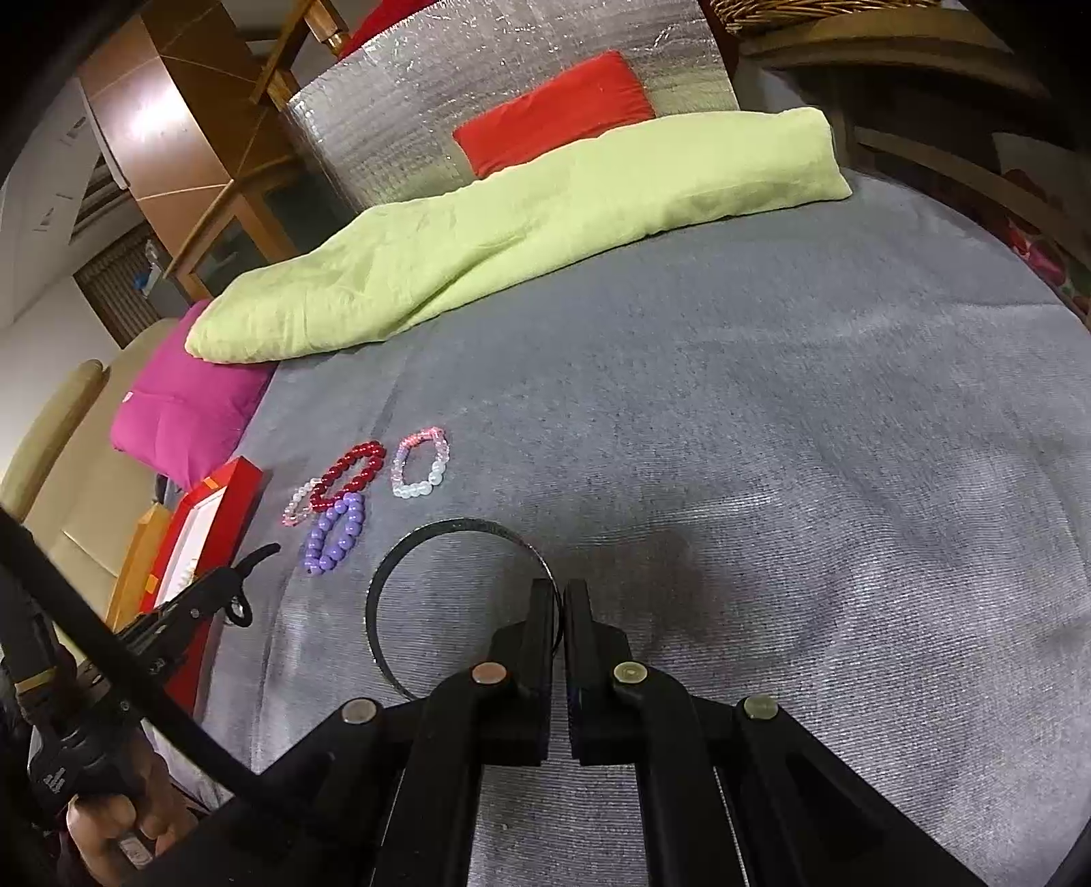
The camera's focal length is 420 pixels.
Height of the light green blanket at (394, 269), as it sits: 15.9 centimeters.
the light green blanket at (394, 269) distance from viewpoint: 40.7 centimeters.
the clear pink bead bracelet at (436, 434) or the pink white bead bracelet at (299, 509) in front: The clear pink bead bracelet.
